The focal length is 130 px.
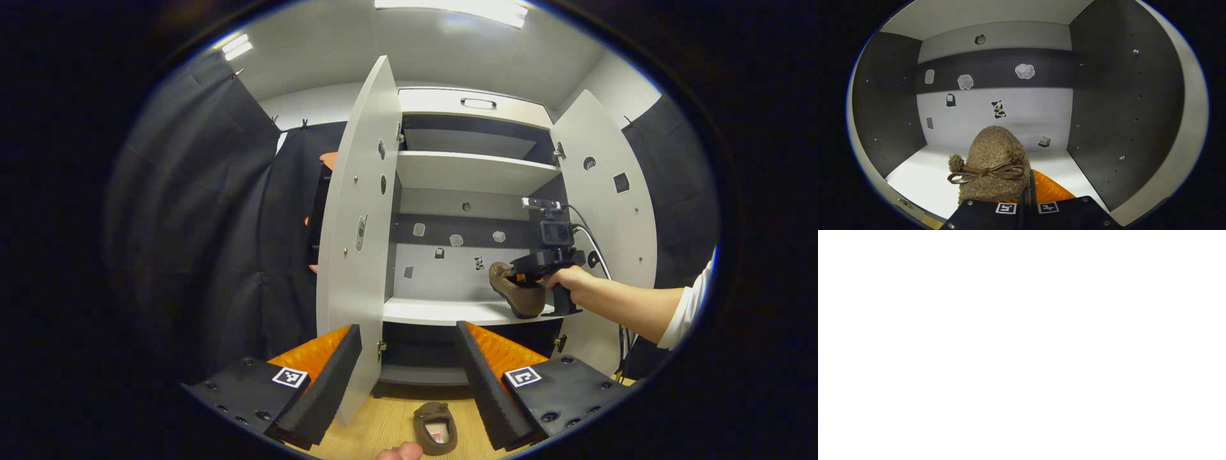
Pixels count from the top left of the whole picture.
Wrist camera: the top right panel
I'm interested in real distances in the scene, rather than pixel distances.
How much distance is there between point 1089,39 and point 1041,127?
28.5 cm

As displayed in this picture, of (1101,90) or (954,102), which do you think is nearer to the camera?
(1101,90)

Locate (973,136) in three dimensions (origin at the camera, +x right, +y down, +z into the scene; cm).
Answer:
(-14.7, 7.3, 34.5)

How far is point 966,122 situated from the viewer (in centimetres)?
33.2

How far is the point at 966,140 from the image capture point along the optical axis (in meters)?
0.348

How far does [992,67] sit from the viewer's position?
0.290m

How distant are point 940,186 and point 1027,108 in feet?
1.027

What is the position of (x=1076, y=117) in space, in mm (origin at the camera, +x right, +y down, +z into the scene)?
(144, 10, 302)

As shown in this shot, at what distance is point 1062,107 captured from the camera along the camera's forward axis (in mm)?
327

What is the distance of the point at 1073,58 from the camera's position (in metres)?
0.283

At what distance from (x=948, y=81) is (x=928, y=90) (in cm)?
8.7

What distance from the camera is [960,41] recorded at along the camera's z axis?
0.259 meters

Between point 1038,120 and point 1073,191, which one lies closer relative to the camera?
point 1073,191

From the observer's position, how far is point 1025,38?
0.267 m

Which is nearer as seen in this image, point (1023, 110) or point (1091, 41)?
point (1091, 41)

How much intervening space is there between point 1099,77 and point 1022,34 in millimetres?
235

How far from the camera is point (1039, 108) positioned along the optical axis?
1.071ft
